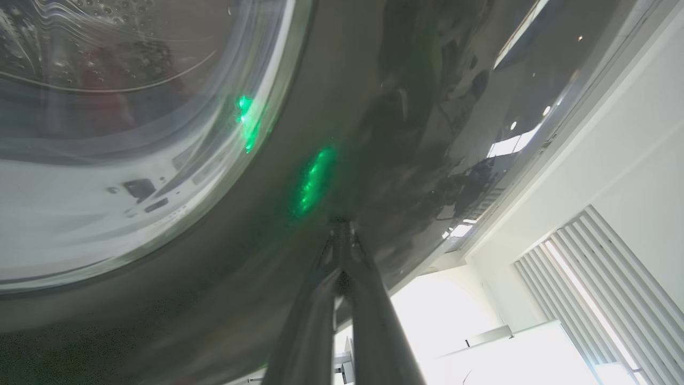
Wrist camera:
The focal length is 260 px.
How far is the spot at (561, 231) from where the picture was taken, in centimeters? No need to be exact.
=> 176 cm
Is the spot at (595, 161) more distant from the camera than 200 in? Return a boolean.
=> False
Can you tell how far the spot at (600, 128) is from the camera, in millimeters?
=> 1517 mm
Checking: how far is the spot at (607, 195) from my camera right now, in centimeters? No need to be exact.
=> 152 cm
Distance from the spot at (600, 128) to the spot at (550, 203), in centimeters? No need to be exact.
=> 57 cm
